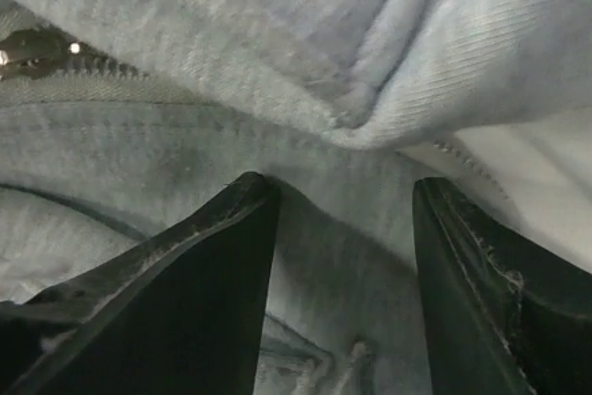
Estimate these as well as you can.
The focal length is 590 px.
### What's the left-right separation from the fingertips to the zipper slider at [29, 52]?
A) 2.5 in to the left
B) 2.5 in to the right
A

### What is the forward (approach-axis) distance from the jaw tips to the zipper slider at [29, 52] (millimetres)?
5 mm

